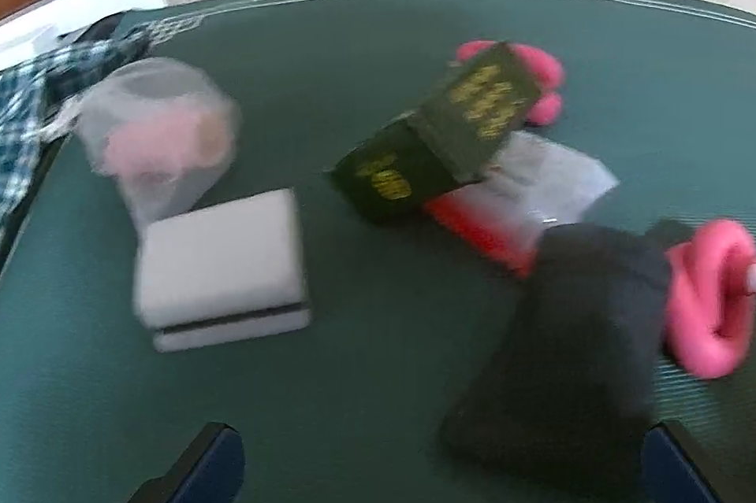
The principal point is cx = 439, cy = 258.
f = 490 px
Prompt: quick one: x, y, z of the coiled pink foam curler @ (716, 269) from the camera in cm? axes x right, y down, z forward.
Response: [10.5, -0.5, 16.8]

